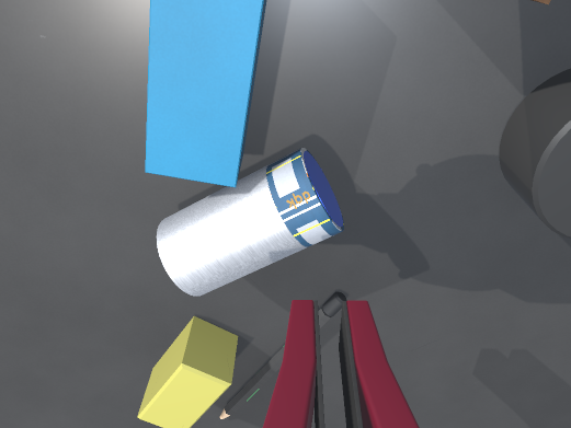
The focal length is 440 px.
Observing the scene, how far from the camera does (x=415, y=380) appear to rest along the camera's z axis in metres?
0.236

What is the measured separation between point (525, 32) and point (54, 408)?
0.949ft

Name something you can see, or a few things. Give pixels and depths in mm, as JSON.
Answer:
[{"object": "pencil", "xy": [276, 360], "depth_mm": 220}, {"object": "block", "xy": [204, 51], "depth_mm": 121}, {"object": "battery", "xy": [249, 224], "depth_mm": 146}]

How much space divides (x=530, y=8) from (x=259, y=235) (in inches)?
4.52

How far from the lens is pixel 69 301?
0.682 ft

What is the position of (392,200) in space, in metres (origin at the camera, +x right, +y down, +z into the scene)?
(0.043, -0.005, 0.177)

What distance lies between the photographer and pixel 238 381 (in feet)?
0.780

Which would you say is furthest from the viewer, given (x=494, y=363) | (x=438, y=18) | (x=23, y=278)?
(x=494, y=363)

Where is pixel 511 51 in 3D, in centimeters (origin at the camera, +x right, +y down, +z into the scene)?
(7.6, -5.5, 14.5)

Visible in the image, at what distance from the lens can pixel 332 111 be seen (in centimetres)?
15.7

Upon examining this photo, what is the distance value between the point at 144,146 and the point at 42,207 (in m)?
0.053

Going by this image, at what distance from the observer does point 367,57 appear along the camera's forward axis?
14.7 cm

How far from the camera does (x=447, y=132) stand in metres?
0.161

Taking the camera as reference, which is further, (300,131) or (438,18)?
(300,131)

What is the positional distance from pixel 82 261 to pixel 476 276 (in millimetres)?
175

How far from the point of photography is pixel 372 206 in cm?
17.8

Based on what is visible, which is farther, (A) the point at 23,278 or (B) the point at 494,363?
(B) the point at 494,363

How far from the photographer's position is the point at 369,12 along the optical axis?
0.456ft
